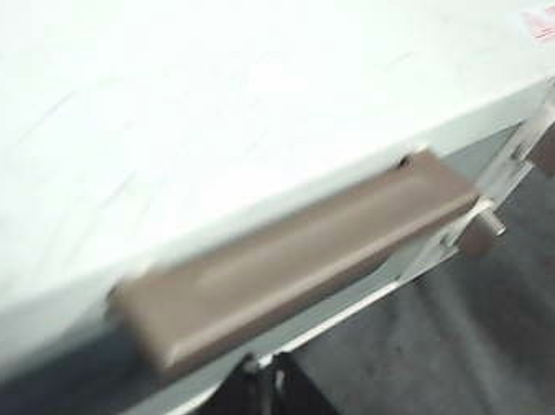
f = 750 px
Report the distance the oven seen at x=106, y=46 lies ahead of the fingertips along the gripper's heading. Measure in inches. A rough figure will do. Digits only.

5

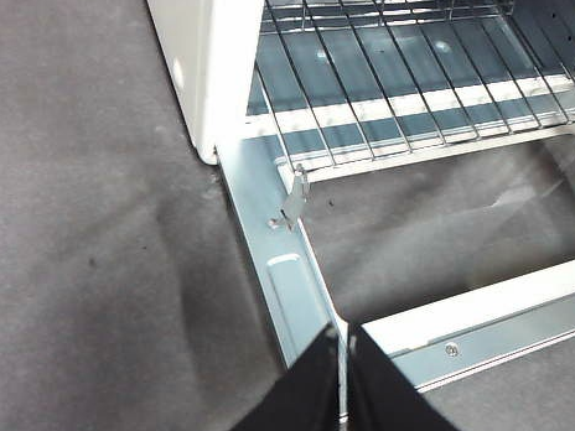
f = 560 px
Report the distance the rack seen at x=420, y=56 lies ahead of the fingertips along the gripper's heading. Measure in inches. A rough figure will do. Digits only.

14

